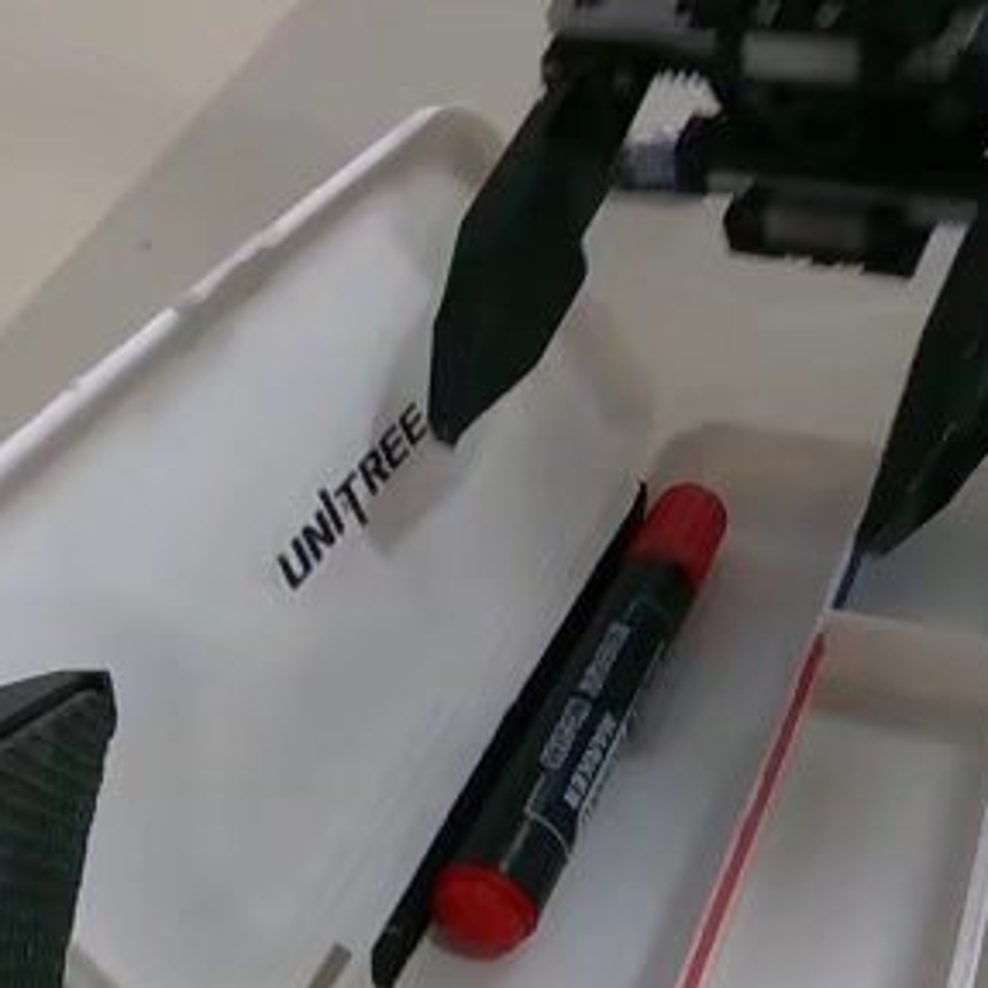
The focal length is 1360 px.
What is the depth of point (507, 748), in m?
0.253
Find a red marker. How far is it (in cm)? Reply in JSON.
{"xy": [494, 889], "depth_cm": 22.3}
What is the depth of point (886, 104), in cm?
22.0
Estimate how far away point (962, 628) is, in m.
0.276
